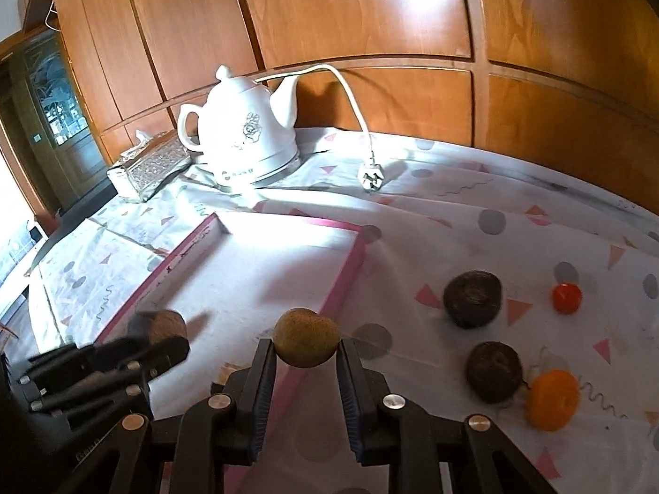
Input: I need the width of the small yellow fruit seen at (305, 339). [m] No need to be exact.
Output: 0.03 m
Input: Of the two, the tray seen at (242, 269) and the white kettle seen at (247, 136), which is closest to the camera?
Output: The tray, I think.
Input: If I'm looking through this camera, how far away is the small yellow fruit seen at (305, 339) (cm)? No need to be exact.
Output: Close to 11 cm.
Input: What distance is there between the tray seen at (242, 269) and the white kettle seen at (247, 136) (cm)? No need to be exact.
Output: The distance is about 20 cm.
